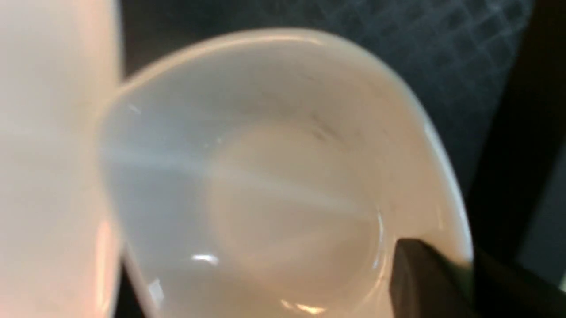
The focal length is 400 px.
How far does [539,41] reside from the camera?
139mm

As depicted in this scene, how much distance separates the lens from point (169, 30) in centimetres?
14.6

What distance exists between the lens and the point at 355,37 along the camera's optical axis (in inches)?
5.83

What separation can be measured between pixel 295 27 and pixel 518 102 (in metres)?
0.085

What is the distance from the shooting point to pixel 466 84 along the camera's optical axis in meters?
0.152

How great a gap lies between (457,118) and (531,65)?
1.17 inches

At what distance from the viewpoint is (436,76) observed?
153 millimetres

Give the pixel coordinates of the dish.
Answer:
(265, 177)

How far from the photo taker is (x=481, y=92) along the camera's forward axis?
0.152 meters

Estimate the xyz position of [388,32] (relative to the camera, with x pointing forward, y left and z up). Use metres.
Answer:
(0.148, -0.036, 0.049)

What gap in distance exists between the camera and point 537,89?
0.140 metres

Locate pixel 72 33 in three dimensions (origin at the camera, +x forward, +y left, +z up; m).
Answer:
(0.147, 0.080, 0.049)

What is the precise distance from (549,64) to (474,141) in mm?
36

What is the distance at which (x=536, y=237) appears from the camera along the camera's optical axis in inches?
5.84

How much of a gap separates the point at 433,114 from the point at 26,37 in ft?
0.504
